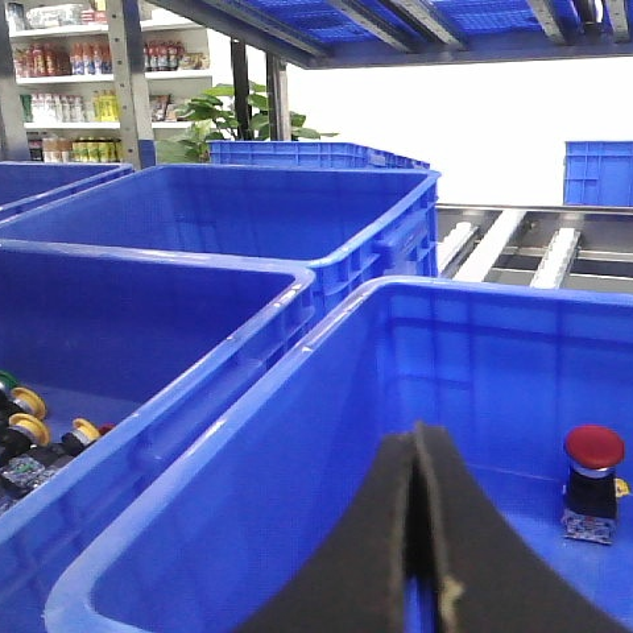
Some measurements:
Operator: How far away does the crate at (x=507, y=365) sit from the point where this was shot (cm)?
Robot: roughly 47.9cm
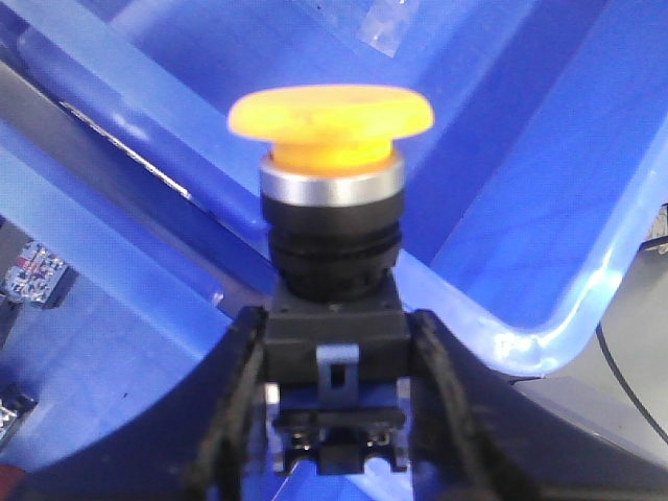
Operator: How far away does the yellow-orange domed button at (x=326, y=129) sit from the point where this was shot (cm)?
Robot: roughly 9.0cm
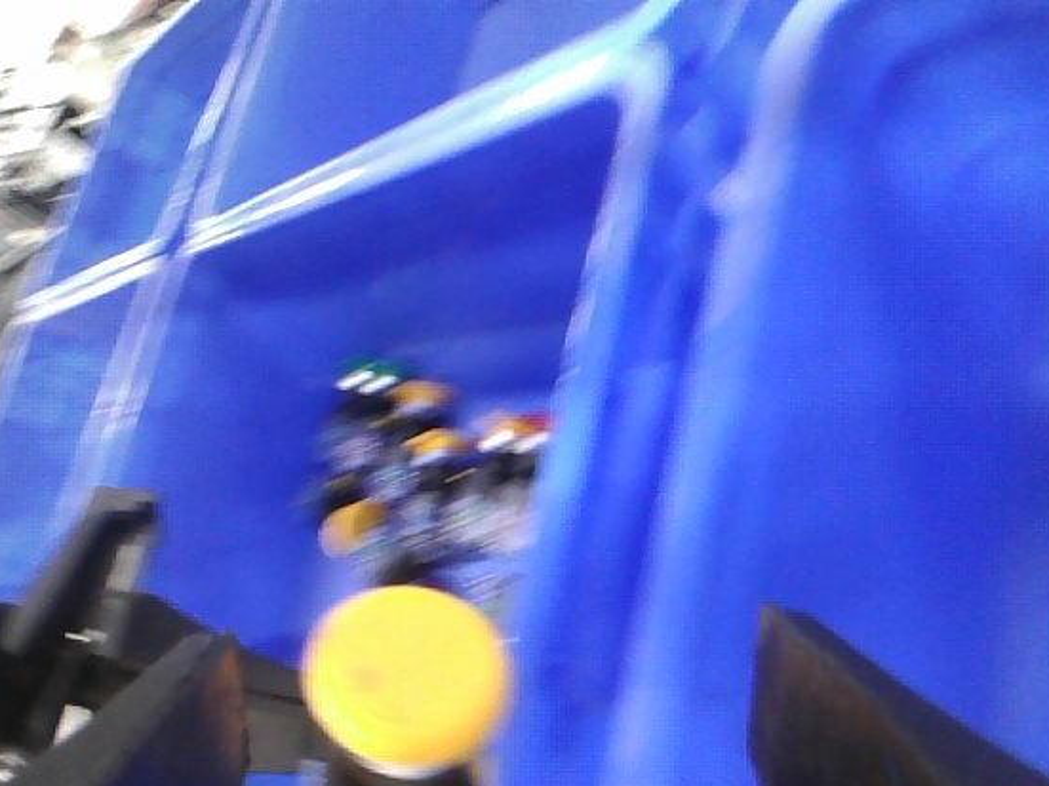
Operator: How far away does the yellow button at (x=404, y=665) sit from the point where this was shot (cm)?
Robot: roughly 18.1cm
